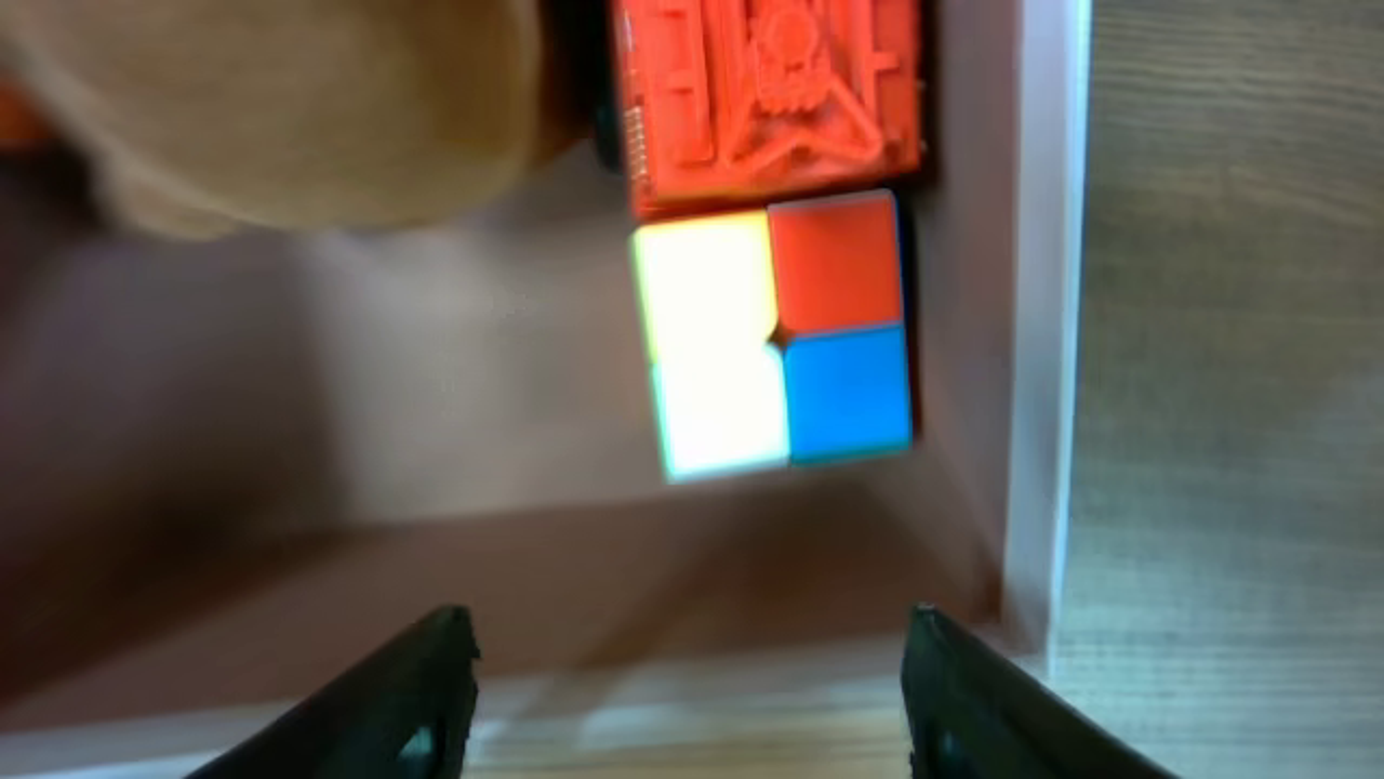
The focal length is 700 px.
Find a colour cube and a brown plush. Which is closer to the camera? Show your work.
Colour cube: pixel (770, 282), depth ≈ 12.8 cm
Brown plush: pixel (262, 111), depth ≈ 9.9 cm
Depths: 9.9 < 12.8
Closer to the camera: brown plush
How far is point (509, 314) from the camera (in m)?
0.18
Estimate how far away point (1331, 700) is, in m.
0.22
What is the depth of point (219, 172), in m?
0.10
